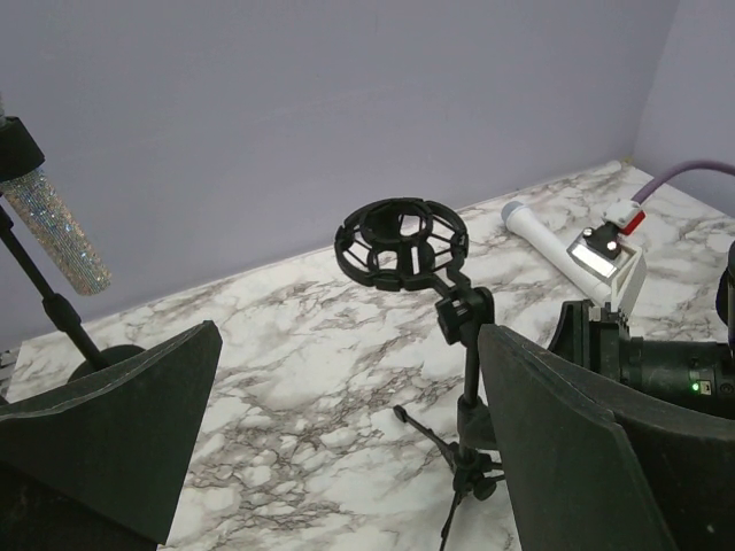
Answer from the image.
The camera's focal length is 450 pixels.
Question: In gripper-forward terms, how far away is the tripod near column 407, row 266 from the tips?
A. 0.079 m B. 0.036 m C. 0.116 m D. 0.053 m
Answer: C.

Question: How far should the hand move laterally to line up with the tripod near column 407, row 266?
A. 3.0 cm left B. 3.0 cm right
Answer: B.

